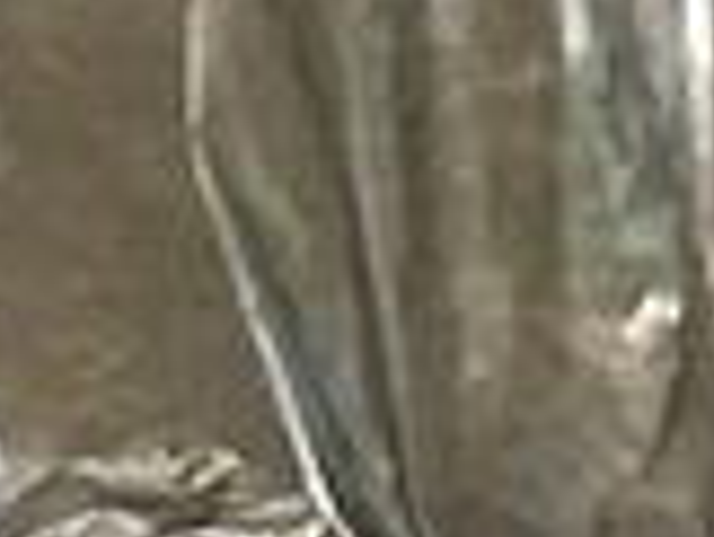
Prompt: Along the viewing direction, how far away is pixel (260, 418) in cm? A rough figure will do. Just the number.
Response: 14

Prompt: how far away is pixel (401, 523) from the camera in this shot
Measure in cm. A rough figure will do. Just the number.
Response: 13

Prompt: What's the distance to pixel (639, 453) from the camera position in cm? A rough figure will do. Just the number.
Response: 12

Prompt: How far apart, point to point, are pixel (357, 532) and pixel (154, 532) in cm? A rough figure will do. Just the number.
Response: 4

